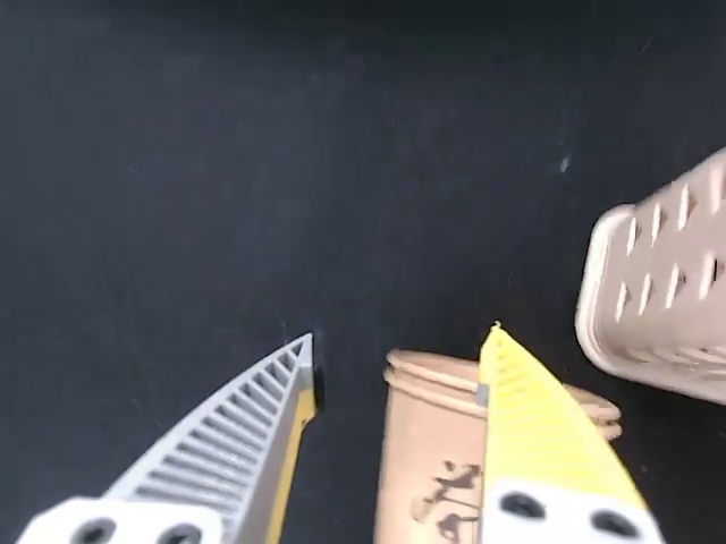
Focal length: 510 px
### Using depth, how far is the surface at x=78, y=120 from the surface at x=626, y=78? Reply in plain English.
Roughly 29.9 cm.

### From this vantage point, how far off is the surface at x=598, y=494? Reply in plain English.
The camera is 8.0 cm from the surface at x=598, y=494.

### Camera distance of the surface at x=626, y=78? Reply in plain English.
The camera is 26.7 cm from the surface at x=626, y=78.

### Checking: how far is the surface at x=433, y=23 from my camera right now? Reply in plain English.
Close to 29.0 cm.

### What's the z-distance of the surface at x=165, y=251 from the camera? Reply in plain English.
I'd estimate 26.1 cm.

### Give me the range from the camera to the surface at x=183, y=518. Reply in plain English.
Looks like 7.4 cm.

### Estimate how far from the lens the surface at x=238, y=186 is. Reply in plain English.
Its depth is about 26.9 cm.

